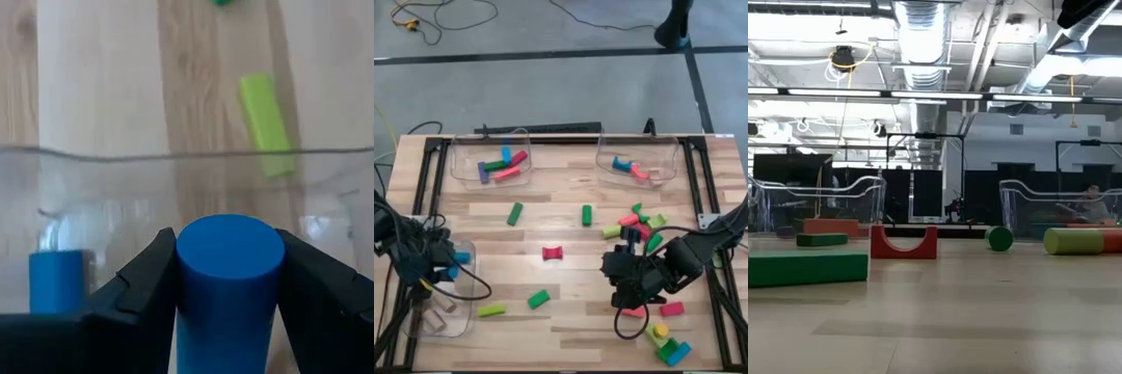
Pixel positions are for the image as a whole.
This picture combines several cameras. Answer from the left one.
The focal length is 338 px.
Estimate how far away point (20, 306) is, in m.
0.210
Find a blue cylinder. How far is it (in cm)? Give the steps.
Location: (228, 272)
Endpoints: (182, 293), (277, 293)
Size in the image = 277 - 182 = 95 px
True size: about 2.5 cm
Depth = focal length * true size / size in the image = 338 * 2.5 / 95 = 8.9 cm
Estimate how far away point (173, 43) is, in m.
0.255
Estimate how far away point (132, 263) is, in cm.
8.1
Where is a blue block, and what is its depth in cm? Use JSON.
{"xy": [56, 281], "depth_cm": 18.8}
